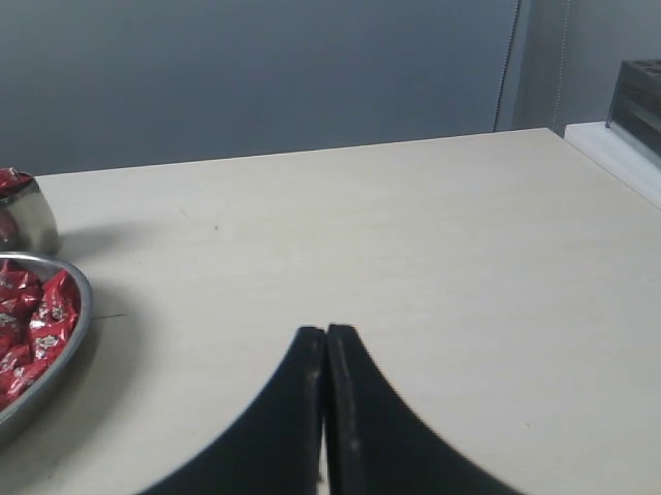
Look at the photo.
pixel (631, 298) observed depth: 0.407 m
closest to lens, the cup located at (25, 210) or pixel (96, 464): pixel (96, 464)
the dark rack located at (637, 97) range from camera: 0.595 m
pixel (115, 208) vs pixel (271, 337) farther: pixel (115, 208)
pixel (91, 127) to pixel (261, 320) depth separation: 0.512 m
pixel (46, 364) depth: 0.346 m
